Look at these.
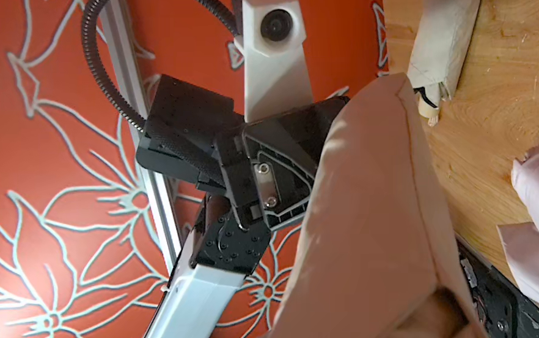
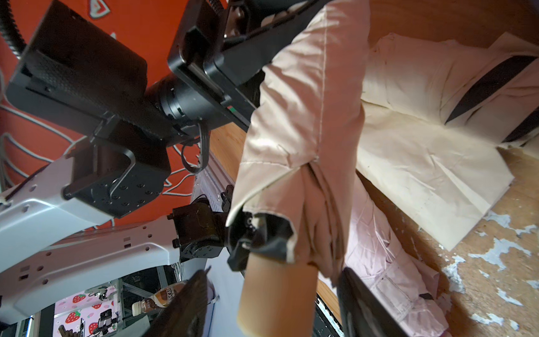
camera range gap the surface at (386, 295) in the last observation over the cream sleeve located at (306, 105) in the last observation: 98mm
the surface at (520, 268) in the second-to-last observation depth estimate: 321mm
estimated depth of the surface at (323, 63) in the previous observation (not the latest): 738mm
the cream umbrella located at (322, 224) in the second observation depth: 80mm
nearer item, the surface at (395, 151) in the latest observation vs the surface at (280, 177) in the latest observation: the surface at (280, 177) in the latest observation
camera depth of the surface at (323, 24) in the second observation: 107mm
